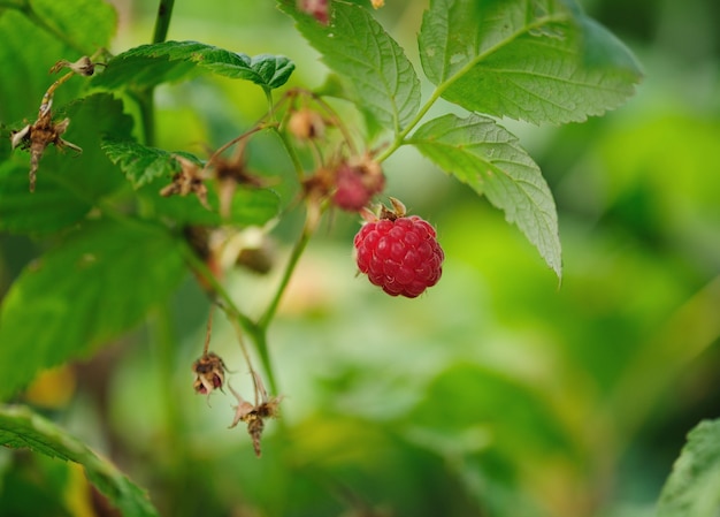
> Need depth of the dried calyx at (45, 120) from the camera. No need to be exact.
~26 cm
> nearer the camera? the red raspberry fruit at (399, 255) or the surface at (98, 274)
The red raspberry fruit at (399, 255)
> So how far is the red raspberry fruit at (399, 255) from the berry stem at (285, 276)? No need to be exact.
~4 cm
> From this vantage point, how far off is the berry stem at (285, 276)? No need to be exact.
~30 cm
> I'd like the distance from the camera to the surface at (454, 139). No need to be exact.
~28 cm
